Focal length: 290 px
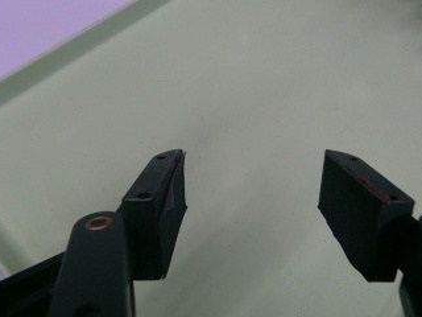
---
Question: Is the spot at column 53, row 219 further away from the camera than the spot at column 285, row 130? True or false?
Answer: False

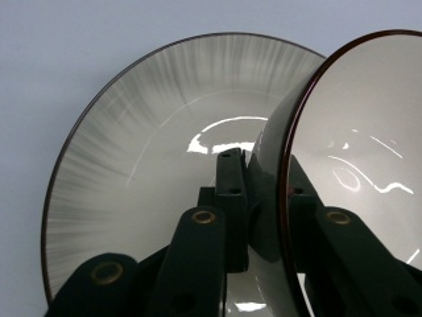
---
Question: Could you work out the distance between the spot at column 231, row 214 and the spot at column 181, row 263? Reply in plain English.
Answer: Around 2.6 centimeters.

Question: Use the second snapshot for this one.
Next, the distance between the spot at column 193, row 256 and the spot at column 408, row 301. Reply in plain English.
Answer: I get 4.1 centimeters.

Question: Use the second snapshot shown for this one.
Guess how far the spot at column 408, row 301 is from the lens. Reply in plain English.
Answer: About 4.9 centimeters from the camera.

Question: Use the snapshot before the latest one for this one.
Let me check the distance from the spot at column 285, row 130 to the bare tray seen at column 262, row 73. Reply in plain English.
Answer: Best guess: 5.8 centimeters.

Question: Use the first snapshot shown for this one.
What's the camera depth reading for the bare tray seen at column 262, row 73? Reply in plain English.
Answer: Looks like 25.4 centimeters.

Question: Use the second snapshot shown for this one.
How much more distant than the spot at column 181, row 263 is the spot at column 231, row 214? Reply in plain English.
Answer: 2.2 centimeters more distance.

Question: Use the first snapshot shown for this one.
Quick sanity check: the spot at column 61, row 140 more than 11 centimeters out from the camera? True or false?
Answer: True

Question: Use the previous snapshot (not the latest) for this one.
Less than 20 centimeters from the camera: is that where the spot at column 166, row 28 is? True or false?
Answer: False

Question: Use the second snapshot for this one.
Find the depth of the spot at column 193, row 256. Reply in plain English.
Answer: Depth: 6.1 centimeters.

